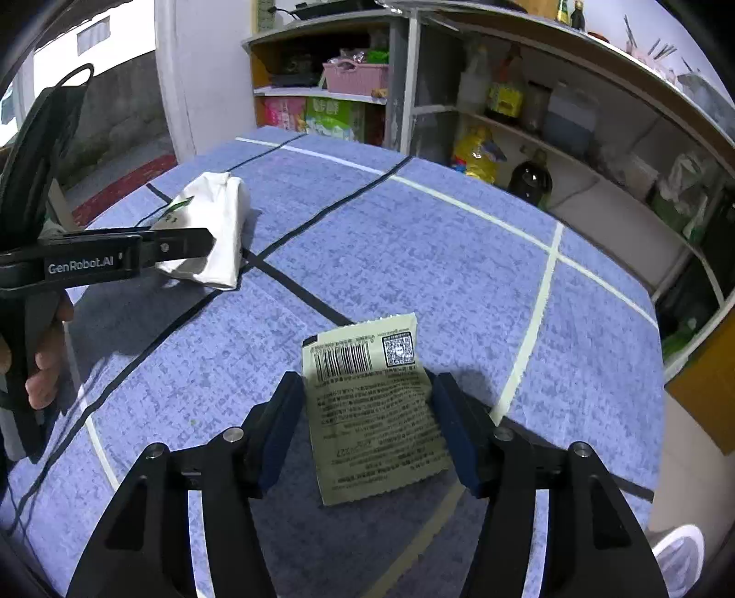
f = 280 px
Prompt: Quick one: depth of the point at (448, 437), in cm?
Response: 9.3 cm

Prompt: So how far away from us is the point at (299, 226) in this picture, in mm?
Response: 199 mm

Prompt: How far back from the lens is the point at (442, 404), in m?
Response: 0.104 m

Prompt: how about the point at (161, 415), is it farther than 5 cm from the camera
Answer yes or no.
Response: yes

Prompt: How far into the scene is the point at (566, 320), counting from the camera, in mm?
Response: 151 mm

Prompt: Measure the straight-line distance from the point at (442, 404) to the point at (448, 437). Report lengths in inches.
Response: 0.6 in

